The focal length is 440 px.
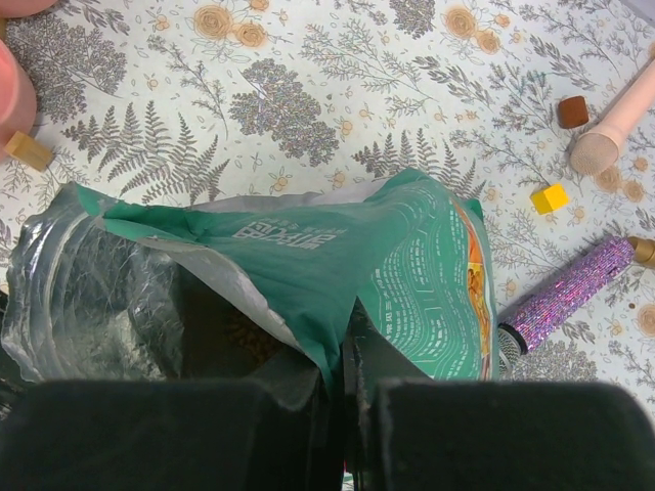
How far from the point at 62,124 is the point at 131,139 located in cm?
6.4

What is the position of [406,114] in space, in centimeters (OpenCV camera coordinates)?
(9.0, -14.9, 50.0)

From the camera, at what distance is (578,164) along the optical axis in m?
0.51

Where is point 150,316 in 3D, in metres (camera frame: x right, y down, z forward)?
(-0.060, 0.024, 0.151)

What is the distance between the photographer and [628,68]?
0.57 metres

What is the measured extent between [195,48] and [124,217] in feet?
1.28

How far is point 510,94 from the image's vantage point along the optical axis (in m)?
0.53

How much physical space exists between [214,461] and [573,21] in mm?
695

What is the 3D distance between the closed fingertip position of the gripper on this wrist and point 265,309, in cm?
5.0

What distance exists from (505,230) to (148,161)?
1.281 ft

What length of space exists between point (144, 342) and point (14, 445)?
128mm

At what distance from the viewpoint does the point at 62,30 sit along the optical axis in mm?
448

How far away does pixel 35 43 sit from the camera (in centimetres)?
44.1

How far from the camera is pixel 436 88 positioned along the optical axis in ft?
1.68

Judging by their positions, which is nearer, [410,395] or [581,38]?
[410,395]

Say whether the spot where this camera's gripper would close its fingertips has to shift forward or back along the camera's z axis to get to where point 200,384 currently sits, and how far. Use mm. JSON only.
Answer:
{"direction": "back", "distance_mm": 115}

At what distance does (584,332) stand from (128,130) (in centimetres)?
54.5

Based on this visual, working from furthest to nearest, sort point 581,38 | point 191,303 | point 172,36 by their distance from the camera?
point 581,38
point 172,36
point 191,303

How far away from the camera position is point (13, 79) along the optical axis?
14.93 inches

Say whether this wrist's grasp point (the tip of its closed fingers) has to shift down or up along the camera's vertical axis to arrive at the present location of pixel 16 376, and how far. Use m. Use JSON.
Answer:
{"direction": "down", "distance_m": 0.097}

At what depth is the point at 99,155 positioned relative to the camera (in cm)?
43.6

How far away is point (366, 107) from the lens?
1.617 ft

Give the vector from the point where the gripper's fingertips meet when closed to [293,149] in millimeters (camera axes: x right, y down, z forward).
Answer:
(-40, -121, 322)

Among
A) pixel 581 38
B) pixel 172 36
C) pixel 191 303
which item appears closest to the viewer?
pixel 191 303

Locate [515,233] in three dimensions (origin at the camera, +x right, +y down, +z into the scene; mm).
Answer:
(217, -14, 503)

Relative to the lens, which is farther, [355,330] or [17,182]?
[17,182]

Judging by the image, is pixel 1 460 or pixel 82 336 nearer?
pixel 1 460
